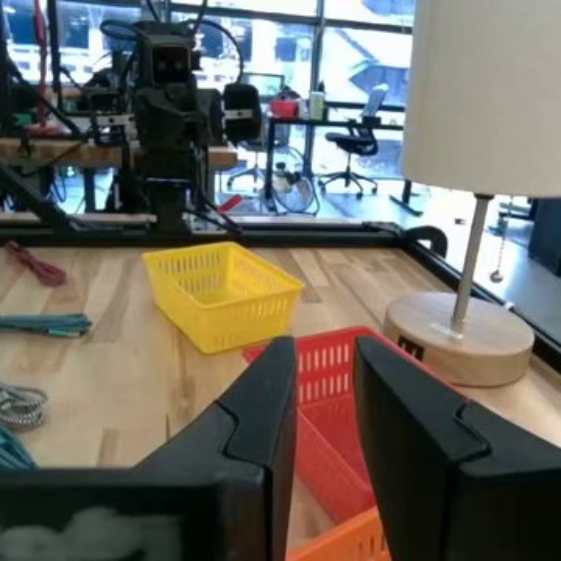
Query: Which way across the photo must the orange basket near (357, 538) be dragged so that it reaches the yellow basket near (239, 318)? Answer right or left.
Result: Left
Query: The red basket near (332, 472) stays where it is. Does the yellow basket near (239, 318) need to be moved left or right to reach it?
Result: Right
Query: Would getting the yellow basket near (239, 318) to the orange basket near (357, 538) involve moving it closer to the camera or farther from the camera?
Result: Closer
